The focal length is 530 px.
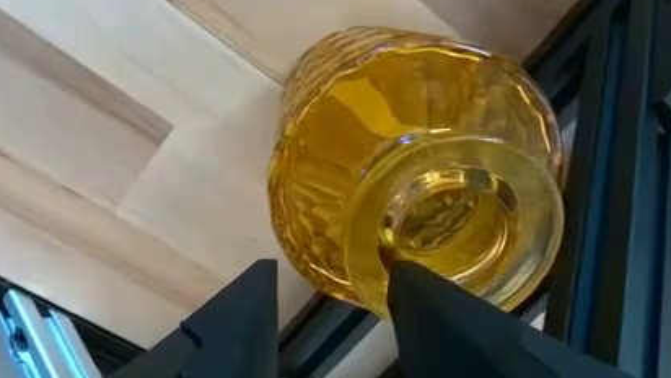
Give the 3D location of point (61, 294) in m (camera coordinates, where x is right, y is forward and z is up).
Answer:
(-0.115, 0.211, -0.044)

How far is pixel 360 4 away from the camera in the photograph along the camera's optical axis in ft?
0.602

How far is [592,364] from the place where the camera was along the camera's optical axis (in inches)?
2.57

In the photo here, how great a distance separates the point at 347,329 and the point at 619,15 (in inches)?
6.07

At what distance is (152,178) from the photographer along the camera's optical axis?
19.7cm

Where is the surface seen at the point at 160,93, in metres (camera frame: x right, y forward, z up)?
(-0.063, 0.184, 0.034)

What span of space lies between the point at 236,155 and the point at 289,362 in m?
0.096

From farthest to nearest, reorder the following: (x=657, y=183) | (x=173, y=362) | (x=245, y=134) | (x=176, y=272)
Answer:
1. (x=176, y=272)
2. (x=245, y=134)
3. (x=657, y=183)
4. (x=173, y=362)

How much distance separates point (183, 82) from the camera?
0.604 feet

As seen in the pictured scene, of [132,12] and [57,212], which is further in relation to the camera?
[57,212]

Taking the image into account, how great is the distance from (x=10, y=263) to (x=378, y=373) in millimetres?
170

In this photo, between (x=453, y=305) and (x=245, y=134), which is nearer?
(x=453, y=305)

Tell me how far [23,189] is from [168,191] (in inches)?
2.13

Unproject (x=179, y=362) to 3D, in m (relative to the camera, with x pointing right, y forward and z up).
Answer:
(-0.019, 0.062, -0.021)

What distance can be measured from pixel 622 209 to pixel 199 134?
138 millimetres

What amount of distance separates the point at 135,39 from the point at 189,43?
0.060 ft

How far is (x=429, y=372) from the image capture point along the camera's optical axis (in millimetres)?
91

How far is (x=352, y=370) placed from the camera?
0.821 feet

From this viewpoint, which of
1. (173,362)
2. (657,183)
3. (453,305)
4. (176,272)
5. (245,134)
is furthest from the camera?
(176,272)

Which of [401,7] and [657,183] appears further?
[401,7]

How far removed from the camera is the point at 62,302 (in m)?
0.213

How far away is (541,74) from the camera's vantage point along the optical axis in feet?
0.638

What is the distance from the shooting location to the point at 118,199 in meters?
0.198
